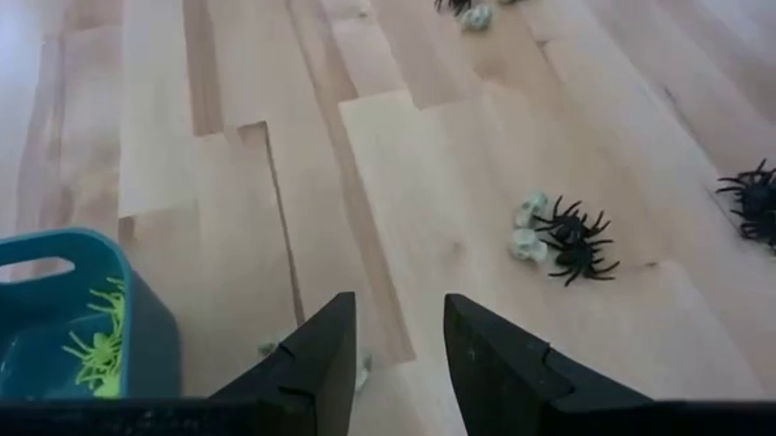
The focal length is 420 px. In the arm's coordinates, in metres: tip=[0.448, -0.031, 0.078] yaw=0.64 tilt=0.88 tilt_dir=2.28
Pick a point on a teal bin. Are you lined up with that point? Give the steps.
Teal bin: at (11, 320)
Going straight down, the gripper lands at: (402, 377)
Offset right in the image ≈ -0.170 m
Offset up in the image ≈ 0.022 m
Image right, in the arm's axes = (cos(yaw), sin(yaw)) = (cos(0.64), sin(0.64)) = (0.802, 0.597)
Image up, in the arm's axes = (-sin(yaw), cos(yaw)) = (-0.597, 0.802)
Move = offset right × image right + offset up × image up = -0.170 × (0.802, 0.597) + 0.022 × (-0.597, 0.802) = (-0.149, -0.084) m
Goal = tip + move = (0.448, -0.031) + (-0.149, -0.084) = (0.299, -0.115) m
Distance to move = √((-0.149)² + (-0.084)²) = 0.171 m
Lined up (within 0.02 m)? 0.171 ≥ 0.02, so no
